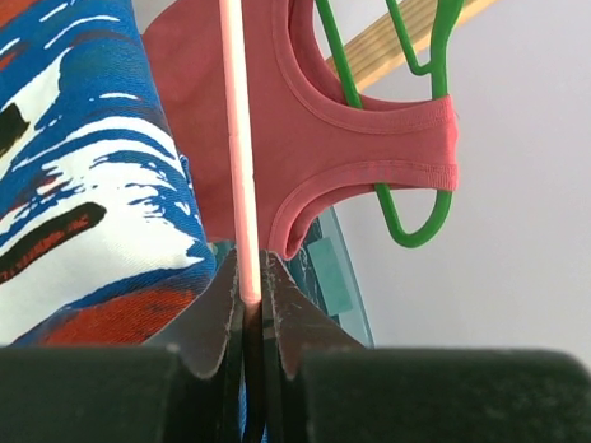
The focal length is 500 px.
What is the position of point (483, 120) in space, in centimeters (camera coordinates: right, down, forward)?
(28.8, -15.6, 77.4)

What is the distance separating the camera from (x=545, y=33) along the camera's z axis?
718 millimetres

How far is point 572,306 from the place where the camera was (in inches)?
26.65

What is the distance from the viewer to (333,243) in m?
0.82

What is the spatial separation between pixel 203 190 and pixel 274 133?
0.550 feet

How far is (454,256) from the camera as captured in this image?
2.589ft

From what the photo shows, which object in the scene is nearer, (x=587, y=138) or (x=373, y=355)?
(x=373, y=355)

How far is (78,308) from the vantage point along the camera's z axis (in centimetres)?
15.4

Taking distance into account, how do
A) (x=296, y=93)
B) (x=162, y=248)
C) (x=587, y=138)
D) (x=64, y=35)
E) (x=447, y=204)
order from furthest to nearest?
1. (x=587, y=138)
2. (x=296, y=93)
3. (x=447, y=204)
4. (x=64, y=35)
5. (x=162, y=248)

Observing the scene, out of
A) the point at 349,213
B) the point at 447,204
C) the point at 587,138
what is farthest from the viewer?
the point at 349,213

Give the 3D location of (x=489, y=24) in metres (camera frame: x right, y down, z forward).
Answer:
(0.302, -0.307, 0.777)

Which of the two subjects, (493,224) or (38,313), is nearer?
(38,313)

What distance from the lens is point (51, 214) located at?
6.46 inches

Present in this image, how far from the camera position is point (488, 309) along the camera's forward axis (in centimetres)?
74.6

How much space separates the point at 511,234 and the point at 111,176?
2.231 feet

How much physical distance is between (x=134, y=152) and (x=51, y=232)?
39mm

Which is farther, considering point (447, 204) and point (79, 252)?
point (447, 204)

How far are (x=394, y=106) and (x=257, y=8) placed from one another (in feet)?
0.56

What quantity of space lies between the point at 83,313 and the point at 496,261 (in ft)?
2.27

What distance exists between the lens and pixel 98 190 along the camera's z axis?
16.1 centimetres

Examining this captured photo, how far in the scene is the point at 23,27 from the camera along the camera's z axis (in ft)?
0.65

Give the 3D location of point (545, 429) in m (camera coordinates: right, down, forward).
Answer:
(0.016, 0.013, 0.033)

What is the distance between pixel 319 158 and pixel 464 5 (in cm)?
17.5
